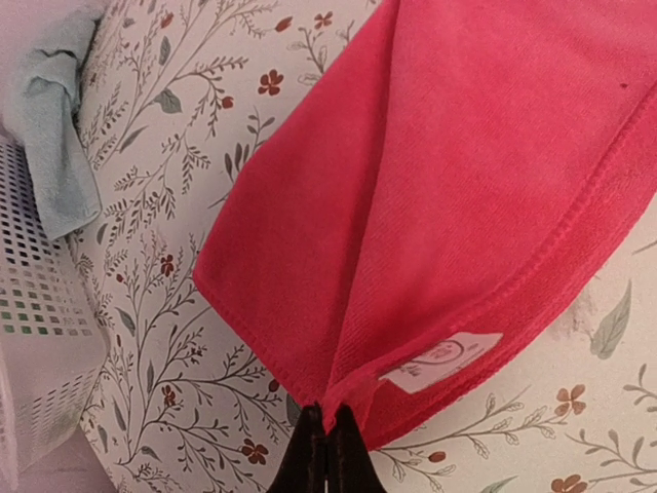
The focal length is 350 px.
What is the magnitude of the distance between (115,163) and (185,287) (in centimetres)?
13.4

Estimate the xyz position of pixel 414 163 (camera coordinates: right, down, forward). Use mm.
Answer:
(33, -29, 126)

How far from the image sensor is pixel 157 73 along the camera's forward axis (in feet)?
0.747

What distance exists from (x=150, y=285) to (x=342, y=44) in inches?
7.47

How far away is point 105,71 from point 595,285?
410mm

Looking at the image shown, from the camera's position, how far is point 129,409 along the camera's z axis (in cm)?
23.2

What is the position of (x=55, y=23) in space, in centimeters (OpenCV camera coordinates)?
(-30.0, -24.3, 25.6)

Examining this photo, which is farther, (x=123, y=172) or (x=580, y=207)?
(x=123, y=172)

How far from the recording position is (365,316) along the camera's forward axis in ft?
0.396

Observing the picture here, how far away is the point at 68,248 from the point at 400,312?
0.311 metres

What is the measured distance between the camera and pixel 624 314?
99 millimetres

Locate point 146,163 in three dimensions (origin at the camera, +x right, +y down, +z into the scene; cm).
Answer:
(-12.8, -5.6, 22.4)

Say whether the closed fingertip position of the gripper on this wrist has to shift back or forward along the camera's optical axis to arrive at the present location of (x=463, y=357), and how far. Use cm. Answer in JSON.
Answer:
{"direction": "forward", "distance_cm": 2.8}

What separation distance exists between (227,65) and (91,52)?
0.838 ft

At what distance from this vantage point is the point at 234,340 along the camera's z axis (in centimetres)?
18.1

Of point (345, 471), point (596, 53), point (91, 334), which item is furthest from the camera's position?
point (91, 334)

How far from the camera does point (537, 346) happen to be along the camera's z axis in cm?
11.5

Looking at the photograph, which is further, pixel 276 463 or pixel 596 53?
pixel 276 463

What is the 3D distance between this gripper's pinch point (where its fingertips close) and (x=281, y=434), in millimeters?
91

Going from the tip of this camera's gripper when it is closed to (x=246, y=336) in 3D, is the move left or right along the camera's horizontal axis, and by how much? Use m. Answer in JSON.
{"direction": "left", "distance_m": 0.039}

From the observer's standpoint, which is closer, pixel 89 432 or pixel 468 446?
pixel 468 446

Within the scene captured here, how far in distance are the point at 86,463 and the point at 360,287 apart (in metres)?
0.430

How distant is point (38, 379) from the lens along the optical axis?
0.162 metres

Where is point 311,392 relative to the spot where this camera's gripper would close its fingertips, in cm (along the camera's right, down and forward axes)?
(-0.7, 1.7, 5.6)

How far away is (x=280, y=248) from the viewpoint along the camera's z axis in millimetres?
158

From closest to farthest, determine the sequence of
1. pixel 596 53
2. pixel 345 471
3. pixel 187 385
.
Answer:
pixel 345 471, pixel 596 53, pixel 187 385

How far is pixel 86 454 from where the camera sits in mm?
296
